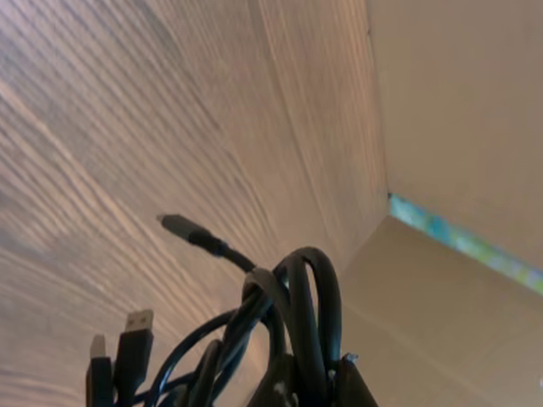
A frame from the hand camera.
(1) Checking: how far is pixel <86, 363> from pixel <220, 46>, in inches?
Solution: 13.3 inches
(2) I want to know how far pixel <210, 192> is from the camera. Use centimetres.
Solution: 49.6 centimetres
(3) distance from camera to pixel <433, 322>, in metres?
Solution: 0.779 metres
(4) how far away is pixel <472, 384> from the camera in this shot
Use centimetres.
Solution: 70.5 centimetres
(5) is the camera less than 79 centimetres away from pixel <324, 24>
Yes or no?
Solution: Yes
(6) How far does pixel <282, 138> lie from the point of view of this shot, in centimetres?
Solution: 54.9 centimetres
